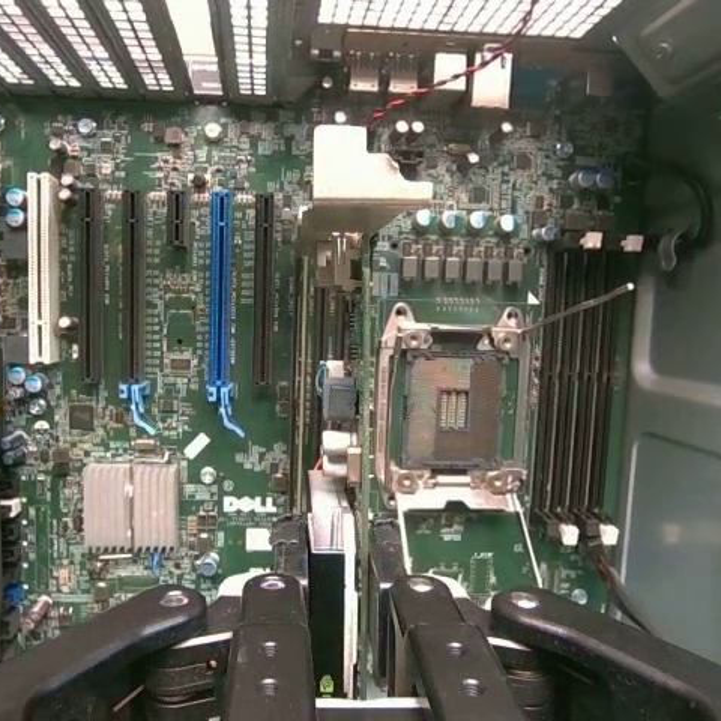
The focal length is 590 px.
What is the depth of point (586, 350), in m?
0.29
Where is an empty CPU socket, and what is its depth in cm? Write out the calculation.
Position in the image: (452, 397)
Opposite edges: (451, 467), (455, 353)
Apparent span = √((455 - 451)² + (467 - 353)²) = 114 px
Actual span ≈ 5.7 cm
Distance from the camera = focal length × actual span / apparent span = 590 × 5.7 / 114 = 29.5 cm
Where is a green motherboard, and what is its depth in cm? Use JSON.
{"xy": [184, 377], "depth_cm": 28.7}
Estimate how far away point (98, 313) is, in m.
0.28
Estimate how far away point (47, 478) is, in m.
0.29
